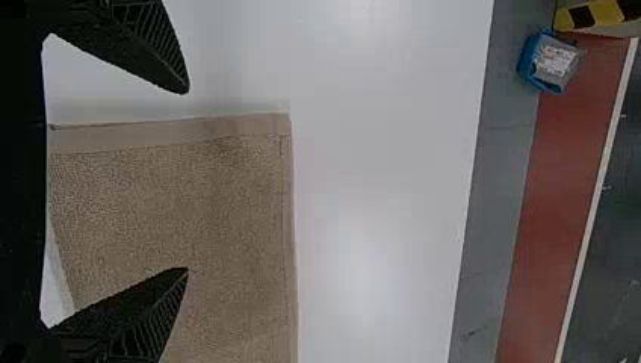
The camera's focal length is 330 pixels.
**Question:** Say the depth of the surface at (345,77). I need it in cm. Just the number.
**Answer:** 30.0

**Question:** How far does the surface at (517,192) sit from the surface at (626,27) (cm)? Just the number.
**Answer:** 97.1

**Question:** Does the surface at (442,226) or the surface at (328,35) sit farther from the camera?
**Answer:** surface at (442,226)

**Question:** Quick check: how far is the surface at (526,41) from the surface at (345,77) (cm)? Just the number.
**Answer:** 172.5

**Question:** From where this photo was taken, how far away is the surface at (517,192) (cm)? Just the number.
**Answer:** 189.1

